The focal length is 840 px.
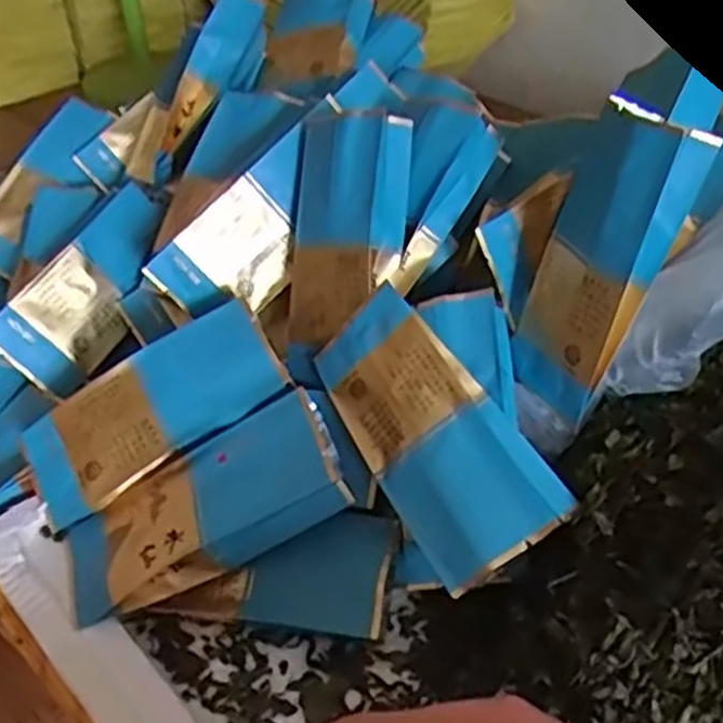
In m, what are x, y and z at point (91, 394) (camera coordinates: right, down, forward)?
(-0.127, 0.016, 0.398)

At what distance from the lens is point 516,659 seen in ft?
1.053

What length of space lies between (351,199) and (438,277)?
0.076 meters

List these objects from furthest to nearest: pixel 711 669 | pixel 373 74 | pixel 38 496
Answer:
pixel 373 74 → pixel 38 496 → pixel 711 669

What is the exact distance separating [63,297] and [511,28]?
1.789 feet

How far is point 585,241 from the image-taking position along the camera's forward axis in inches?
13.61

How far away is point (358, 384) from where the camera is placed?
0.371 metres

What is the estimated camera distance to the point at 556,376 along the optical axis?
36.6 cm

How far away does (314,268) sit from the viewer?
399 mm

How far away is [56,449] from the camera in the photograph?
394 millimetres

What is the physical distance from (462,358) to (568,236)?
0.069 m

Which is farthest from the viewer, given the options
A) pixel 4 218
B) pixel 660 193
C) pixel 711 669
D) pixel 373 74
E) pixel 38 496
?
pixel 4 218

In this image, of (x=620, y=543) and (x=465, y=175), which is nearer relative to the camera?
(x=620, y=543)

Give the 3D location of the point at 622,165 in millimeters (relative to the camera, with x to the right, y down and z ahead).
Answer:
(101, -76, 323)

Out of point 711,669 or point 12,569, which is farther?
point 12,569

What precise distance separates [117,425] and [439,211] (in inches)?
7.14

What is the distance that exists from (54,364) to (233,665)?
0.622 ft

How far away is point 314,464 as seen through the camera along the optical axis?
0.343 m

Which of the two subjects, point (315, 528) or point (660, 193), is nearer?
point (660, 193)

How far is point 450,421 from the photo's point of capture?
345 millimetres

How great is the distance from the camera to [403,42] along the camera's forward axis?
0.548 metres

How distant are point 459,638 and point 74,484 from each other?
0.613 ft

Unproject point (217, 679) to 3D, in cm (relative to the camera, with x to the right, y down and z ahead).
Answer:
(-6.1, 13.5, 35.4)
